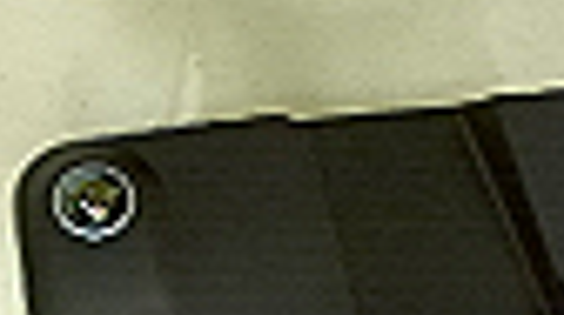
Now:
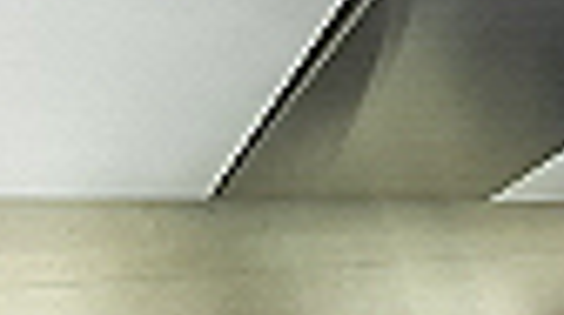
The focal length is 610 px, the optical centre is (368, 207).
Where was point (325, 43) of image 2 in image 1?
out of view
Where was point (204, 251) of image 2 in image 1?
out of view
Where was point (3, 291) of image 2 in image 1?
out of view
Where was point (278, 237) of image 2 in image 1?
out of view
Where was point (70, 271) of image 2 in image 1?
out of view
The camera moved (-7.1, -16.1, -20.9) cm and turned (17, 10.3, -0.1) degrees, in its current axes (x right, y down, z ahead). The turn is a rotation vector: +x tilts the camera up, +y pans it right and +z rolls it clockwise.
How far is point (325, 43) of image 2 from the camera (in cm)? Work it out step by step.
Match in image 1: out of view, so can't triangulate
Depth ≈ 68.0 cm
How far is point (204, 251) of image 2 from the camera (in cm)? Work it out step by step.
Match in image 1: out of view, so can't triangulate
Depth ≈ 102.7 cm
